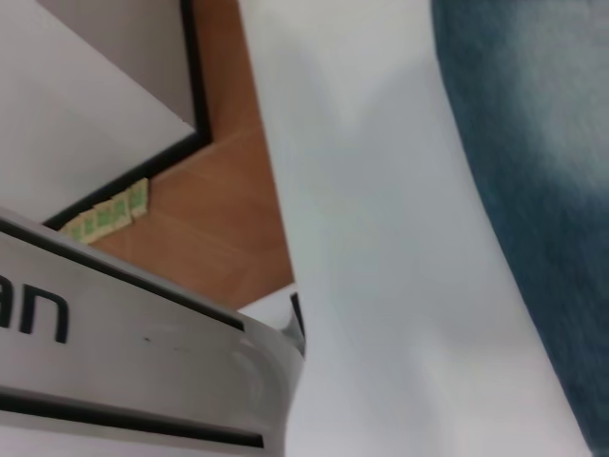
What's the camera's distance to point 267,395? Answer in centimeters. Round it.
about 76 centimeters
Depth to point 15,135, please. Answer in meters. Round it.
about 1.41 meters
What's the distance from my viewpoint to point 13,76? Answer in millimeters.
about 1249 millimeters
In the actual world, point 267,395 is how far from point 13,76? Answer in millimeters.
about 936 millimeters
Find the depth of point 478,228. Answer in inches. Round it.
about 11 inches
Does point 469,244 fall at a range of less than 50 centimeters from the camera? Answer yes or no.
yes
